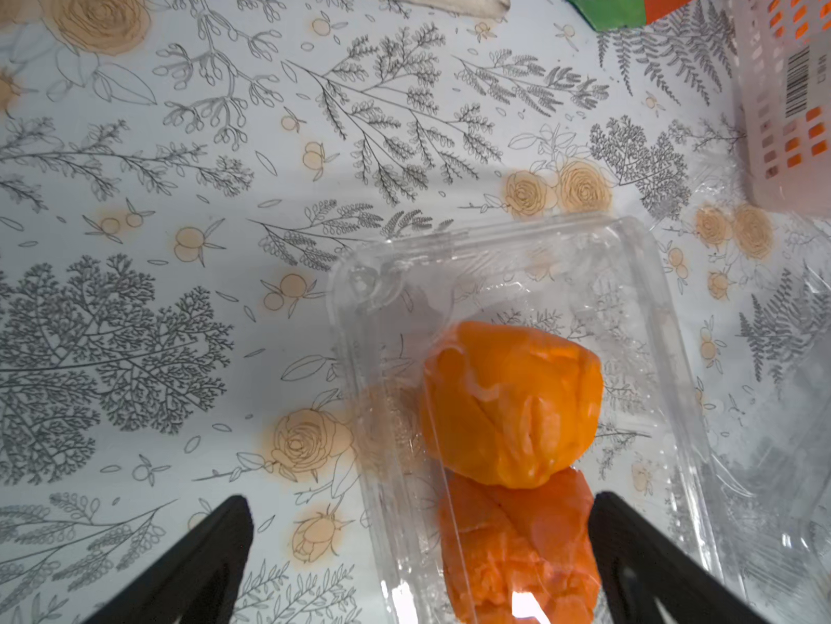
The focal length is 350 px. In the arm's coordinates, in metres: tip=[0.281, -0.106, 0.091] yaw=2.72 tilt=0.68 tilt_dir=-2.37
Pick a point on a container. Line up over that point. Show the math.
Container: at (668, 346)
Spot straight below the gripper: (370, 448)
Gap right in the image: about 0.186 m
Gap up in the image: about 0.049 m
Image right, in the arm's axes = (cos(yaw), sin(yaw)) = (cos(2.72), sin(2.72)) = (-0.912, 0.409)
Image up, in the arm's axes = (-sin(yaw), cos(yaw)) = (-0.409, -0.912)
Move = gap right * image right + gap up * image up = 0.186 * (-0.912, 0.409) + 0.049 * (-0.409, -0.912) = (-0.190, 0.031) m
Goal = tip + move = (0.281, -0.106) + (-0.190, 0.031) = (0.091, -0.075) m
Length of the move = sqrt((-0.190)^2 + 0.031^2) = 0.193 m
Lined up before moving (within 0.02 m)? 0.193 >= 0.02, so no
